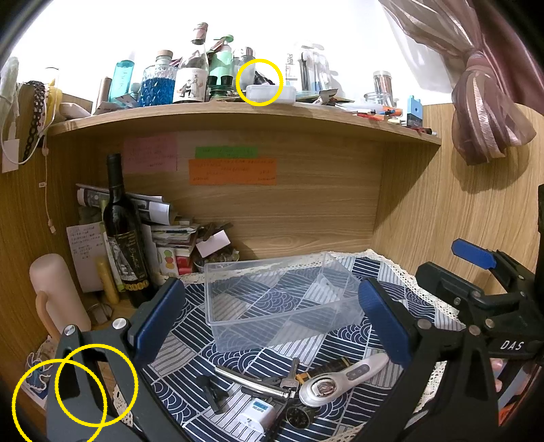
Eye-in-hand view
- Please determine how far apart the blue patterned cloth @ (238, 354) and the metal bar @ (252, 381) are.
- 2.5 in
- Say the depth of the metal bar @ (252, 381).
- 7.9 in
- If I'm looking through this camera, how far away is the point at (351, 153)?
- 20.1 in
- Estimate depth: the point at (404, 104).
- 14.1 in
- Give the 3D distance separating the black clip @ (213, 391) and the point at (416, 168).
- 23.1 in
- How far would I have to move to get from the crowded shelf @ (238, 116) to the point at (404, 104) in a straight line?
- 15.2 in
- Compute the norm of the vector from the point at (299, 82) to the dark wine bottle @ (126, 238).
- 18.6 in
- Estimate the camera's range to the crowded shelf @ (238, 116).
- 10.5 in
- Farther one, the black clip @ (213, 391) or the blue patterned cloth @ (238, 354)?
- The blue patterned cloth
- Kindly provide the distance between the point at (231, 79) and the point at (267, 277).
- 15.9 in
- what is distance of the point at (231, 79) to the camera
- 12.1 in
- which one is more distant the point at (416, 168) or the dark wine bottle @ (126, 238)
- The point at (416, 168)
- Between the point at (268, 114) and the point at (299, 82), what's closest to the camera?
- The point at (268, 114)
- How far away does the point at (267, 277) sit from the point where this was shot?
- 17.4 in
